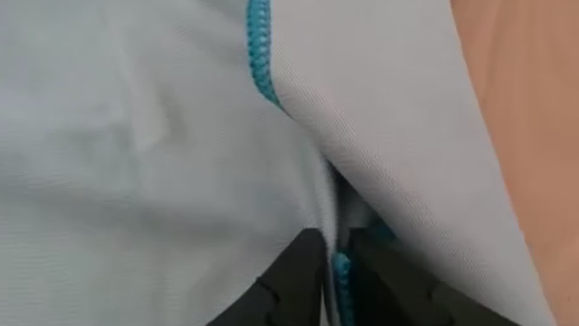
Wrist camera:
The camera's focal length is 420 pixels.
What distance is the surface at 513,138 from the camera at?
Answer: about 13.1 centimetres
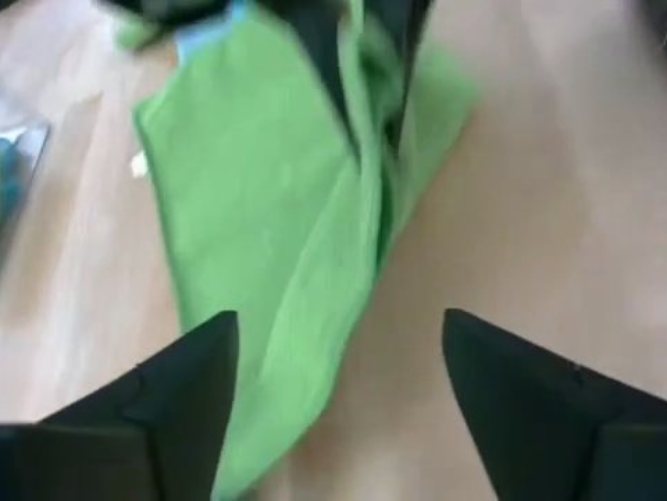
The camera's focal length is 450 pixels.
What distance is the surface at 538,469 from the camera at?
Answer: about 7.4 centimetres
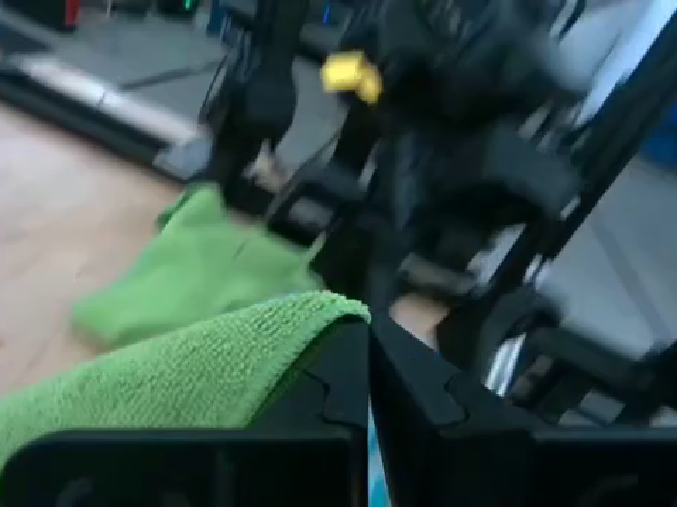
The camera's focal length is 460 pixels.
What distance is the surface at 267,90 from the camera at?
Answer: about 48.9 centimetres
